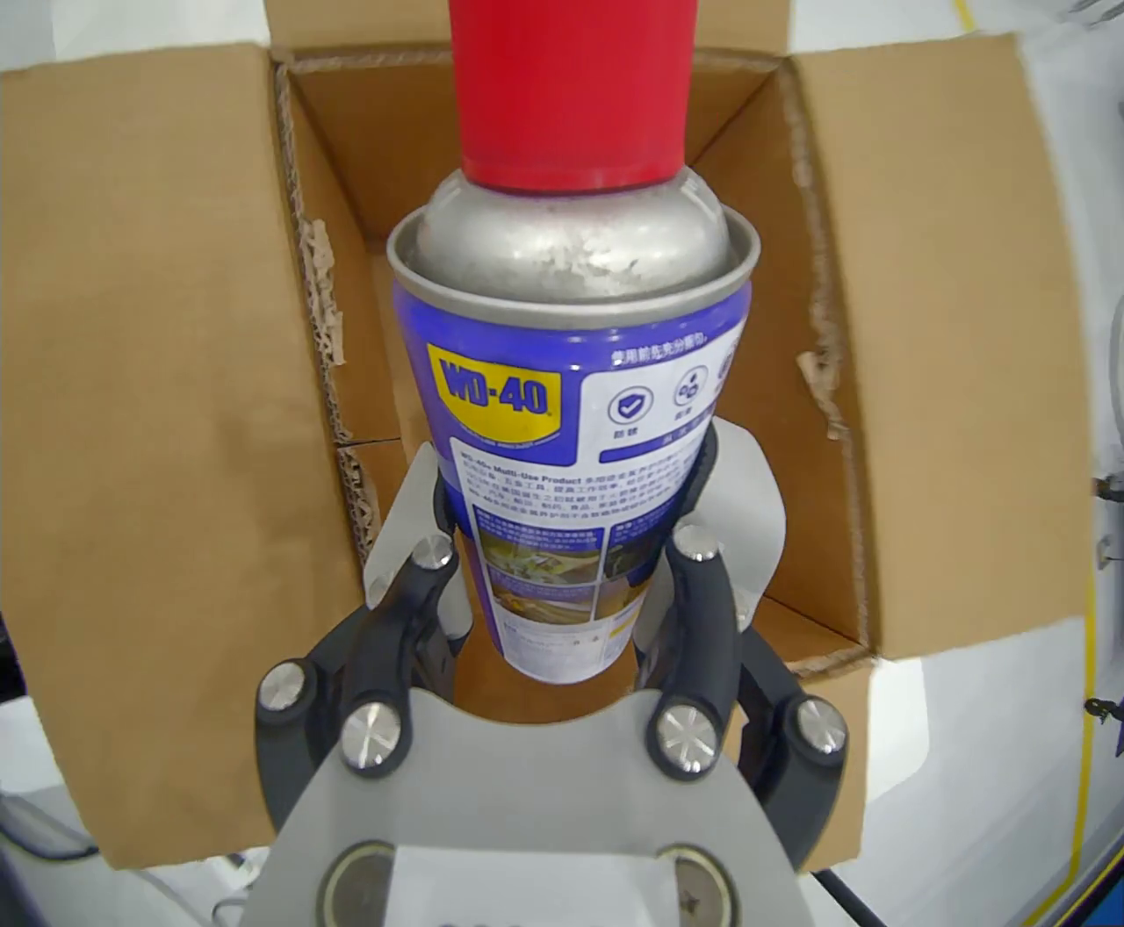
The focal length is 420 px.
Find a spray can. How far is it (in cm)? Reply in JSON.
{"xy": [572, 317], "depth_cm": 6.2}
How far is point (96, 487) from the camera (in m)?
0.13
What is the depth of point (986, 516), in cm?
18.9
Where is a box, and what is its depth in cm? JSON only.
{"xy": [212, 423], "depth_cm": 14.1}
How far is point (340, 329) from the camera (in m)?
0.16
